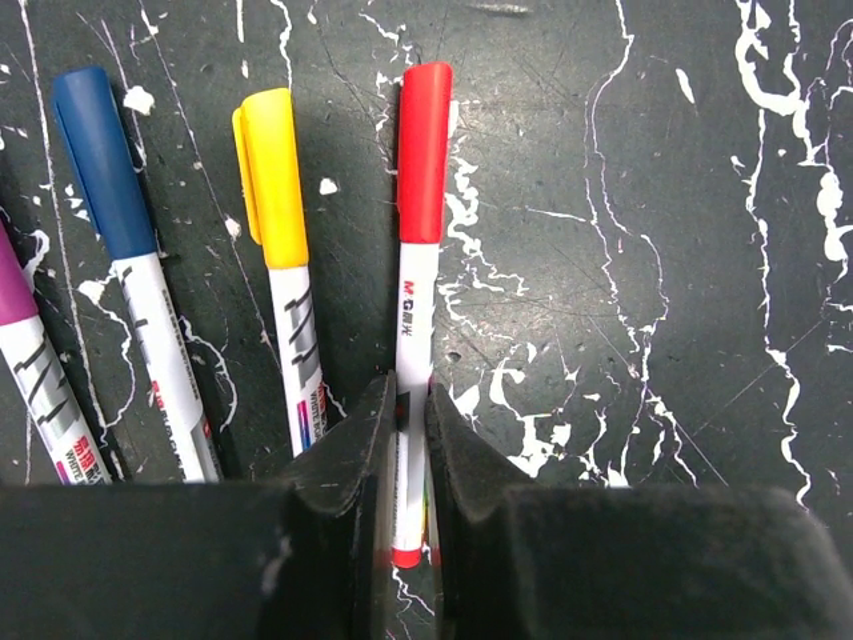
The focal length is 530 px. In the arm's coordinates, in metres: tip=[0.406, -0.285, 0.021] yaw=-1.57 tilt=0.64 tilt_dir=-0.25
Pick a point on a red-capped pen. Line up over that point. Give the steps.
Red-capped pen: at (428, 83)
Where the gripper would land: (410, 389)
Error right in the picture ≈ 0.002 m
Error up in the picture ≈ 0.079 m
Picture right, in the arm's axes = (cos(yaw), sin(yaw)) = (cos(-1.57), sin(-1.57)) = (0.001, -1.000)
Picture up, in the arm's axes = (-sin(yaw), cos(yaw)) = (1.000, 0.001)
Move = error right × picture right + error up × picture up = 0.002 × (0.001, -1.000) + 0.079 × (1.000, 0.001) = (0.079, -0.002) m
Goal = tip + move = (0.406, -0.285) + (0.079, -0.002) = (0.485, -0.287) m
Distance to move = √(0.079² + (-0.002)²) = 0.079 m
Lined up before moving (within 0.02 m)? 0.079 ≥ 0.02, so no
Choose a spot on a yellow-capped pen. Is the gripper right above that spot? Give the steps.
Yellow-capped pen: at (264, 134)
Where the gripper would land: (410, 389)
Error right in the picture ≈ -0.035 m
Error up in the picture ≈ 0.068 m
Picture right, in the arm's axes = (cos(yaw), sin(yaw)) = (cos(-1.57), sin(-1.57)) = (0.001, -1.000)
Picture up, in the arm's axes = (-sin(yaw), cos(yaw)) = (1.000, 0.001)
Move = error right × picture right + error up × picture up = -0.035 × (0.001, -1.000) + 0.068 × (1.000, 0.001) = (0.068, 0.035) m
Goal = tip + move = (0.406, -0.285) + (0.068, 0.035) = (0.474, -0.250) m
Distance to move = √(0.068² + 0.035²) = 0.076 m
Lined up (within 0.02 m)? 0.076 ≥ 0.02, so no
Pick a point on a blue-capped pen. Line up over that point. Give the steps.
Blue-capped pen: at (84, 103)
Where the gripper would land: (410, 389)
Error right in the picture ≈ -0.074 m
Error up in the picture ≈ 0.074 m
Picture right, in the arm's axes = (cos(yaw), sin(yaw)) = (cos(-1.57), sin(-1.57)) = (0.001, -1.000)
Picture up, in the arm's axes = (-sin(yaw), cos(yaw)) = (1.000, 0.001)
Move = error right × picture right + error up × picture up = -0.074 × (0.001, -1.000) + 0.074 × (1.000, 0.001) = (0.074, 0.074) m
Goal = tip + move = (0.406, -0.285) + (0.074, 0.074) = (0.480, -0.211) m
Distance to move = √(0.074² + 0.074²) = 0.105 m
Lined up before moving (within 0.02 m)? 0.105 ≥ 0.02, so no
